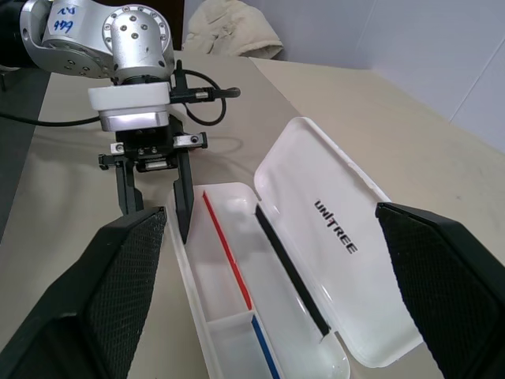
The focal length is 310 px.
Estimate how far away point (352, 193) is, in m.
0.239
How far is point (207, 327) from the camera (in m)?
0.218
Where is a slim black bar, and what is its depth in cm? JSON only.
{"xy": [289, 271], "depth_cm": 26.6}
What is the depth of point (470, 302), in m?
0.062
